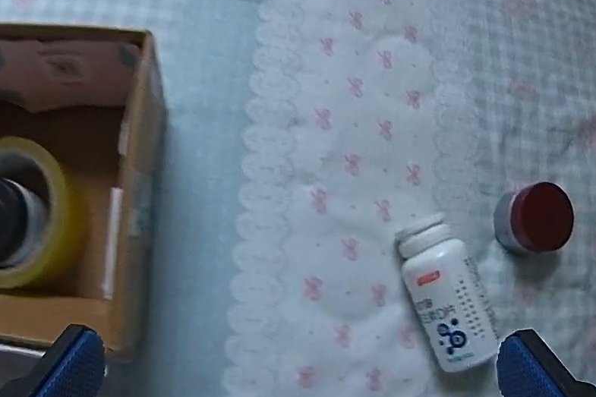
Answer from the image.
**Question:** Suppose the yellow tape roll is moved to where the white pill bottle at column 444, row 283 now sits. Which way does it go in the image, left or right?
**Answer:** right

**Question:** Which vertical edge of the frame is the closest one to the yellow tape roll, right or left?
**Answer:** left

